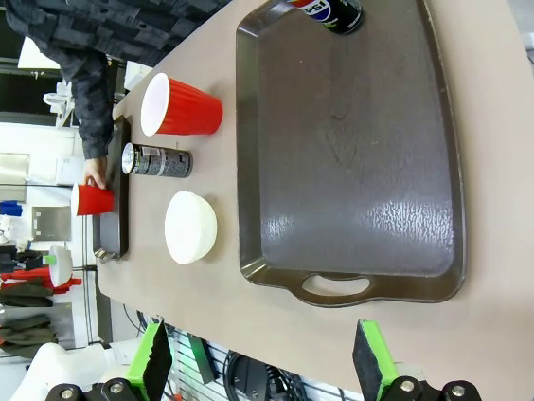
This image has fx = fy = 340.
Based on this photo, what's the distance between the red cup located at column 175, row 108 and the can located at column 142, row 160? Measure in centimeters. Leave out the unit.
11.7
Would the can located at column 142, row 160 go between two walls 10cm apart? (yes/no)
yes
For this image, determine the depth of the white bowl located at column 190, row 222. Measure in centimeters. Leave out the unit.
52.2
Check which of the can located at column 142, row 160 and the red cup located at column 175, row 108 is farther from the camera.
can
